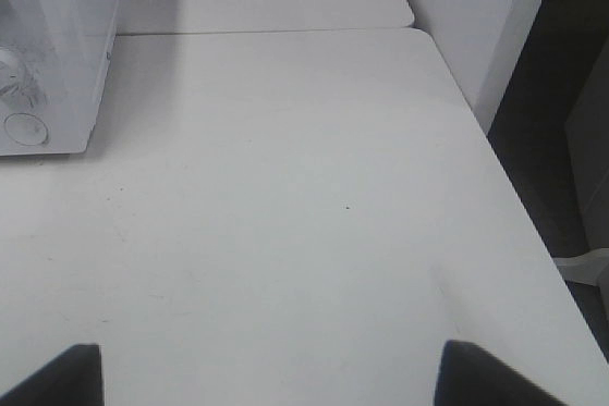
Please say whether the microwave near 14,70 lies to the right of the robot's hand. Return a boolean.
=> false
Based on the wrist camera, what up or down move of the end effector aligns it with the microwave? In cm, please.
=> up by 4.3
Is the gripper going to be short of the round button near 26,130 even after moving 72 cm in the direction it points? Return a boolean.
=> false
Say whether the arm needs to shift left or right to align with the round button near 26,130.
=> left
